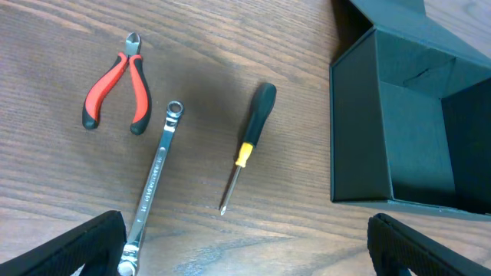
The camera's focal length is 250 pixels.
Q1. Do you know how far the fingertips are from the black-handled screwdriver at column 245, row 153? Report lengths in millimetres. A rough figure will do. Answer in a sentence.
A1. That's about 156mm.

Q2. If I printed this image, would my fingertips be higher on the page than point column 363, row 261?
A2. Yes.

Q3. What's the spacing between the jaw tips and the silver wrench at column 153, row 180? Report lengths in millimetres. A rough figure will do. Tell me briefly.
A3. Close to 155mm.

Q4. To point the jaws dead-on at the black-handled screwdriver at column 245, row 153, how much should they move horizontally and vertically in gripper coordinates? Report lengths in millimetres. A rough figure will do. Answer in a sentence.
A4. It's 2mm left and 52mm down.

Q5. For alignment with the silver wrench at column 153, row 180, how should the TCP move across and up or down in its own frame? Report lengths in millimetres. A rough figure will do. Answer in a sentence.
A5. It's 84mm left and 61mm down.

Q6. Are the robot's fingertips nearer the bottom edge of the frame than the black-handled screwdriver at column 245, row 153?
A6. Yes.

